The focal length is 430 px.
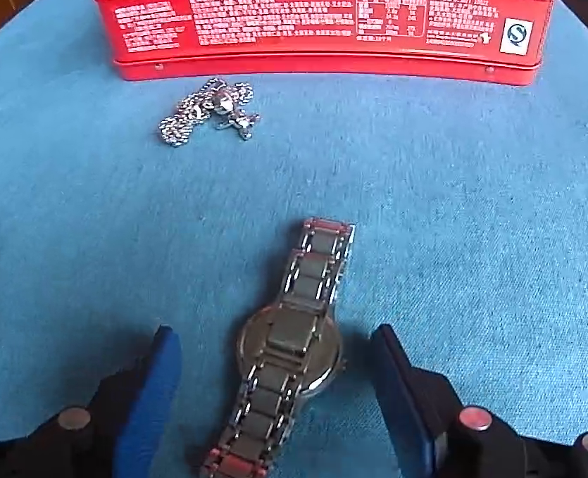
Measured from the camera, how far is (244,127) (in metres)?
0.189

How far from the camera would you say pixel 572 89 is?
0.205m

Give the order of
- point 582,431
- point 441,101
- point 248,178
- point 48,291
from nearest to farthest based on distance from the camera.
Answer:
point 582,431 → point 48,291 → point 248,178 → point 441,101

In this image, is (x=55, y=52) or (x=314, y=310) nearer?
(x=314, y=310)

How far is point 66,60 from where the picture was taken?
10.56 inches

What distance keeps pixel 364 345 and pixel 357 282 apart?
0.073 feet

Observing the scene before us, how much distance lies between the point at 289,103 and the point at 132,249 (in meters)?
0.102

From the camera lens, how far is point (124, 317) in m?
0.139

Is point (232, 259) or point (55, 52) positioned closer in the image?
point (232, 259)

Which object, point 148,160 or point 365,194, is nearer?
point 365,194

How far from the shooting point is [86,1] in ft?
1.155

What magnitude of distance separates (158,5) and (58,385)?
183mm

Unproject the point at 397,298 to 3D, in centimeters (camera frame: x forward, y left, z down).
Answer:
(13.6, -3.3, 1.9)

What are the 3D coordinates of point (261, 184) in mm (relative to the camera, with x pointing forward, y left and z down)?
(171, 13, -22)

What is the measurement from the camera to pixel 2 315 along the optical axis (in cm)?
14.1

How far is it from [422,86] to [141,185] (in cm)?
14.5

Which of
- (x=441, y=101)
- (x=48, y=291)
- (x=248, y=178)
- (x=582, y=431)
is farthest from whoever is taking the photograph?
(x=441, y=101)

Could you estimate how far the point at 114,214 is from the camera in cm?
16.8

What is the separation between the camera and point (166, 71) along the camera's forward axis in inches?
8.89

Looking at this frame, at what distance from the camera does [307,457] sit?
0.108 metres

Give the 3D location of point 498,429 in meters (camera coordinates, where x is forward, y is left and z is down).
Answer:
(0.071, -0.039, 0.036)

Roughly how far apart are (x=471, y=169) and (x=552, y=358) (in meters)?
0.085

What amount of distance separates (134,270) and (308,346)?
7.2 cm
